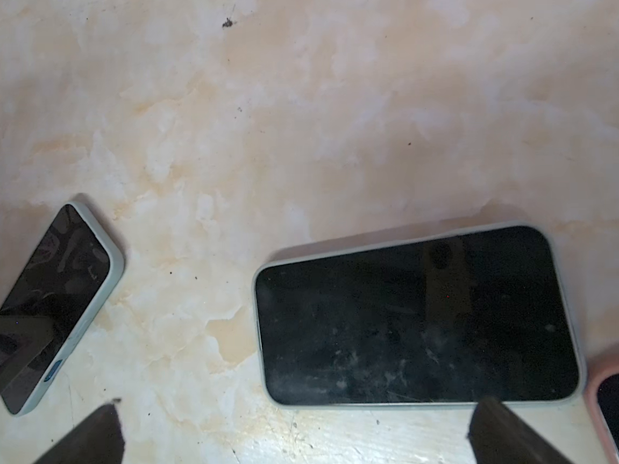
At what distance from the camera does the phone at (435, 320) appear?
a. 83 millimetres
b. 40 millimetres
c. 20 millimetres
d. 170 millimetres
d. 170 millimetres
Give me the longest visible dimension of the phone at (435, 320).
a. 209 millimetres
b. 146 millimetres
b. 146 millimetres
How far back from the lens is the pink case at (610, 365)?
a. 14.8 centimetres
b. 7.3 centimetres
a. 14.8 centimetres
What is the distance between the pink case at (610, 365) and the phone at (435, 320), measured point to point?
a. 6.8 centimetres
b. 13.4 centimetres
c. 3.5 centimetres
a. 6.8 centimetres
